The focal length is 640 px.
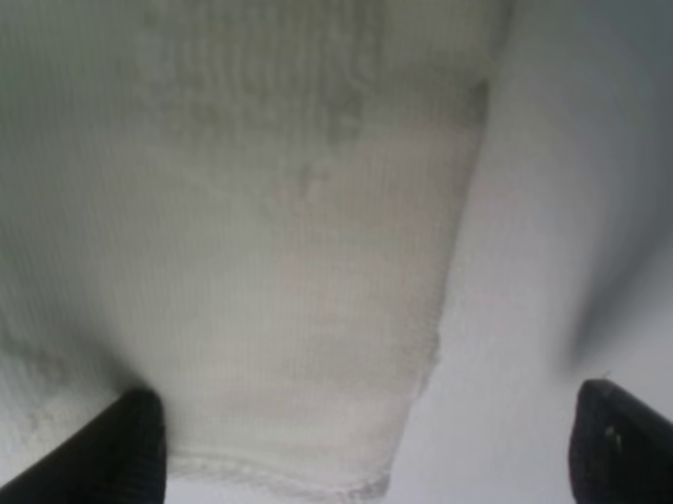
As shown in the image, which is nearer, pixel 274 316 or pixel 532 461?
pixel 274 316

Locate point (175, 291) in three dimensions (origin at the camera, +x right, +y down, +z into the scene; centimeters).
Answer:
(-2.6, 0.7, 10.4)

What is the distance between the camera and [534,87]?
3.45 inches

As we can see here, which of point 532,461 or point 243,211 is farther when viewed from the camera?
point 532,461

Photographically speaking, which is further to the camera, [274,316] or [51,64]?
[274,316]

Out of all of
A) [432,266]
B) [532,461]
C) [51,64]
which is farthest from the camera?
[532,461]

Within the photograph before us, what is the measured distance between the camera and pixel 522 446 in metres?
0.135

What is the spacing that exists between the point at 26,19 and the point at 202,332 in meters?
0.055

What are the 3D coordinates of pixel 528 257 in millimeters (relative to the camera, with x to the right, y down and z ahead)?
(32, 2, 105)

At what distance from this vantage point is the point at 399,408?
0.125 m

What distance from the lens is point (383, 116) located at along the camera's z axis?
3.51 inches

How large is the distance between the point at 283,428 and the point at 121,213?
0.055 meters

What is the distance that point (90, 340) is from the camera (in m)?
0.108

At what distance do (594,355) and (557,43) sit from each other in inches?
2.46

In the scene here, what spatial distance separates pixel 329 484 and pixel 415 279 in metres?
0.056

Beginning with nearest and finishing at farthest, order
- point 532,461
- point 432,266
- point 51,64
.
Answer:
point 51,64
point 432,266
point 532,461

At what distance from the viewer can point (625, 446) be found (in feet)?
0.301

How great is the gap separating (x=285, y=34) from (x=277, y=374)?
0.061 meters

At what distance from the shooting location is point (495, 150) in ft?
0.305

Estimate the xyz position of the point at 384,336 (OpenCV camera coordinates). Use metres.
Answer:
(0.009, 0.016, 0.113)

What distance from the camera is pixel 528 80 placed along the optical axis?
0.087m

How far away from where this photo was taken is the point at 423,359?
0.117m

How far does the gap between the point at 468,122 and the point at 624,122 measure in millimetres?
23
